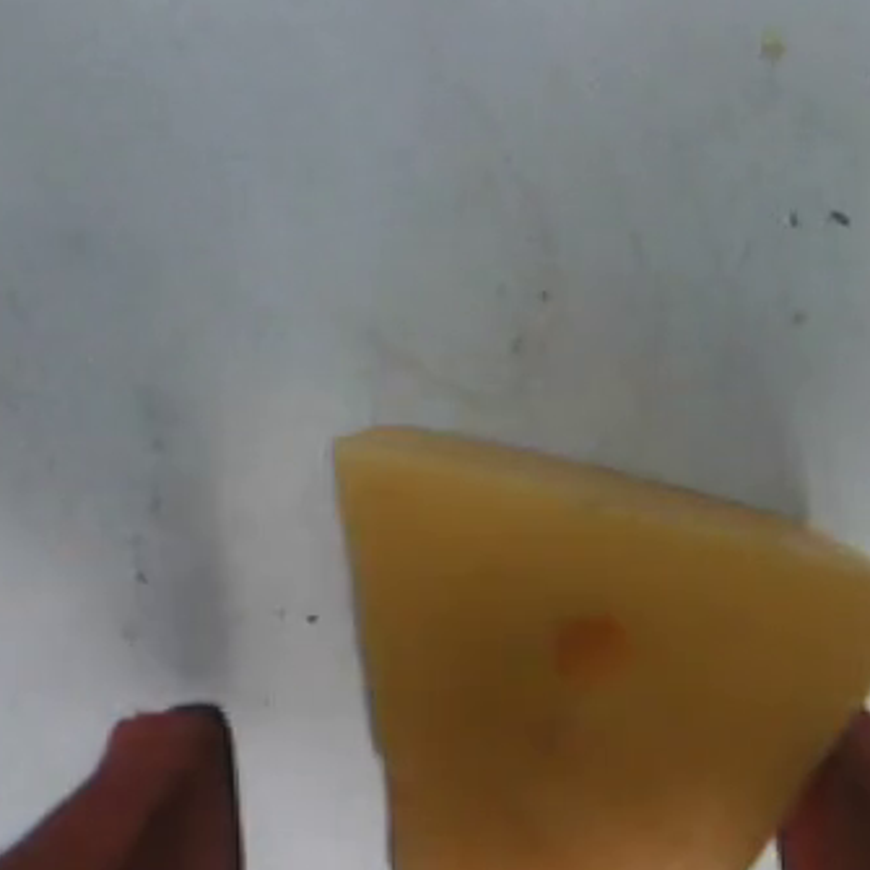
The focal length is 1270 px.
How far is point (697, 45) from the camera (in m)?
0.130
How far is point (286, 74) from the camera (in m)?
0.130
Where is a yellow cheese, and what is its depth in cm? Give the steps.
Location: (619, 663)
Edges: (391, 794), (838, 730)
Size in the image = √((838 - 391)² + (794 - 730)²) = 452 px
Physical size ≈ 3.9 cm
Distance from the camera = focal length × physical size / size in the image = 1270 × 3.9 / 452 = 11.0 cm
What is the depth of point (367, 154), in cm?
13.1
